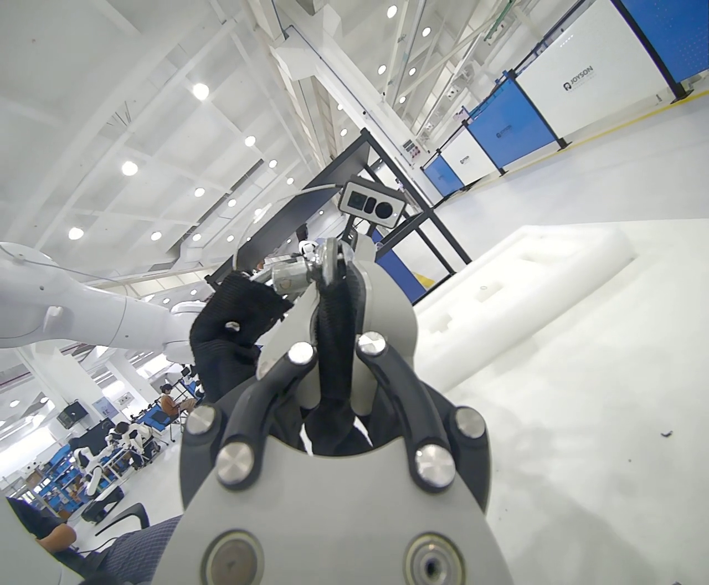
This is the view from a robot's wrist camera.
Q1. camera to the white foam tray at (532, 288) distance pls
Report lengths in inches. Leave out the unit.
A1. 12.4

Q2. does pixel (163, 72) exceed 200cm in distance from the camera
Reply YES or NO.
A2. YES

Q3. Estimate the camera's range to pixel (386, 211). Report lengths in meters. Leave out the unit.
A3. 0.275

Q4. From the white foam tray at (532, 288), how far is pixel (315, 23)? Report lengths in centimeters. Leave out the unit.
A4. 478.2

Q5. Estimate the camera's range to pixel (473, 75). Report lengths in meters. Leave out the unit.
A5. 5.128

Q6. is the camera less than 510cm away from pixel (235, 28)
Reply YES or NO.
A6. YES

